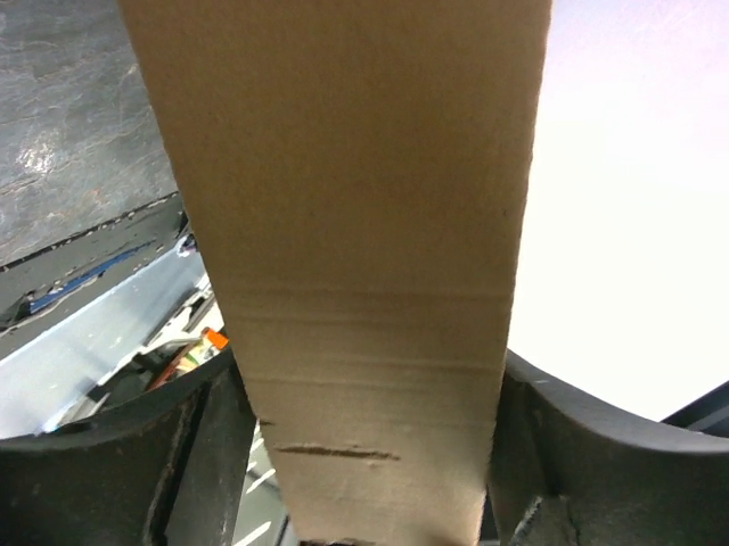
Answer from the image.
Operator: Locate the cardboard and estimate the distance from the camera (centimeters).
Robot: (x=353, y=228), 7.3 cm
